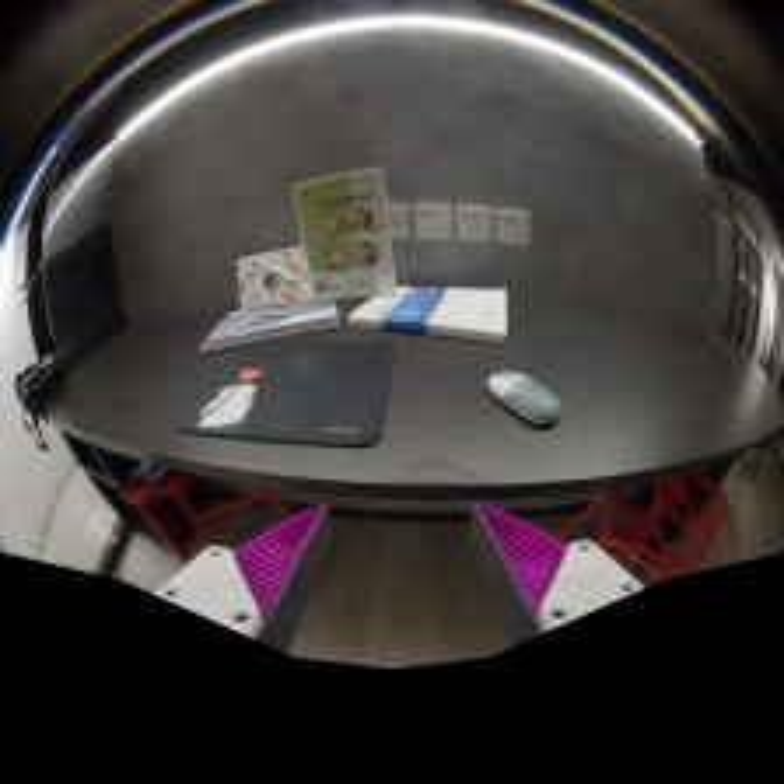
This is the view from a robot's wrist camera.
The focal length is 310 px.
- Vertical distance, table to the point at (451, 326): 2.3 cm
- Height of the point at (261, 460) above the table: 0.0 cm
